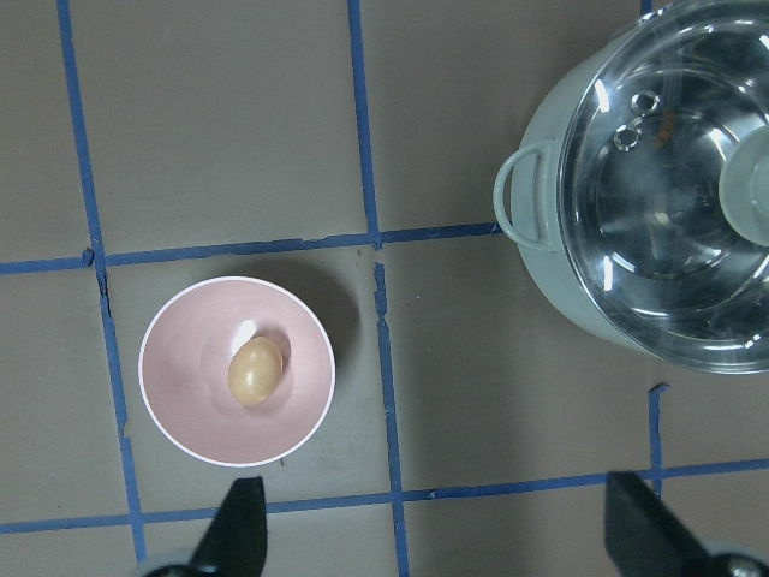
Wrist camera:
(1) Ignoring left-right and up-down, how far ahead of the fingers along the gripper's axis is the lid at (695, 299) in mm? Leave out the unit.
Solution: 277
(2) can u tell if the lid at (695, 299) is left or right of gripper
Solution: right
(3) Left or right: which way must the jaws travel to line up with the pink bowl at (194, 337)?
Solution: left
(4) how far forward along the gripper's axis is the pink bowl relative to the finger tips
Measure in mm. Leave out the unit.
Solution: 312
